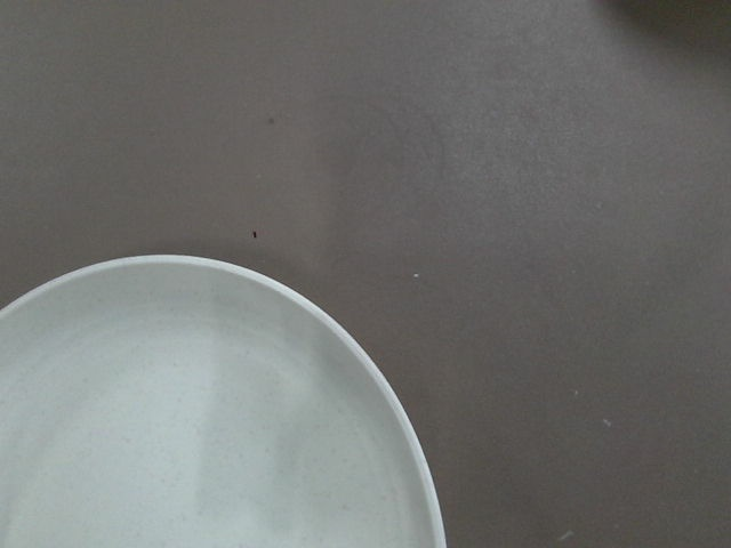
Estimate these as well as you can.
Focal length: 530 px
The surface at (173, 513) has a depth from the camera of 18.9 cm.
The distance between the lens and the surface at (687, 385) is 17.2 cm.
Measured in 3D, the distance from the surface at (173, 513) to the surface at (624, 291) is 17.7 cm.
Measured from the camera, the surface at (304, 496) is 18.2 cm away.
The surface at (619, 162) sits 19.4 cm from the camera.
The actual distance between the surface at (304, 496) and the surface at (546, 445) is close to 8.4 cm.
In camera coordinates, the surface at (624, 291) has a depth of 18.3 cm.
The camera sees the surface at (546, 445) at a depth of 17.5 cm.
